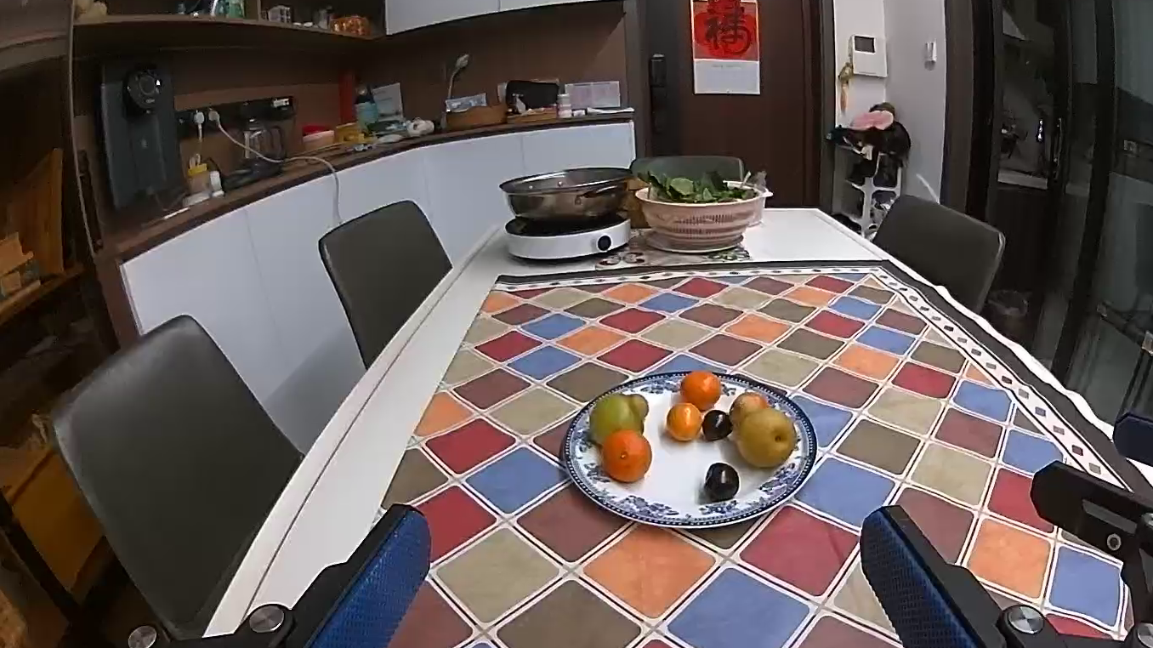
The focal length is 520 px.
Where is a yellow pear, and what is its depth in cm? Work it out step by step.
Position in the image: (769, 436)
Edges: (739, 451), (793, 424)
Size in pixels = sqrt((793 - 739)^2 + (451 - 424)^2) = 60 px
True size: about 4.9 cm
Distance = focal length * true size / size in pixels = 520 * 4.9 / 60 = 42.5 cm
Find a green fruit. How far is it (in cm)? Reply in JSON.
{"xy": [614, 417], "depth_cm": 43.5}
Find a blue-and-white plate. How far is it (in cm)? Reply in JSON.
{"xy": [652, 507], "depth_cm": 38.0}
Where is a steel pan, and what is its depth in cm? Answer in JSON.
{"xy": [567, 192], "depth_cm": 88.4}
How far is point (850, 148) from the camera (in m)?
2.129
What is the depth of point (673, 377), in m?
0.545
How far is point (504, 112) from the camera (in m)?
1.957
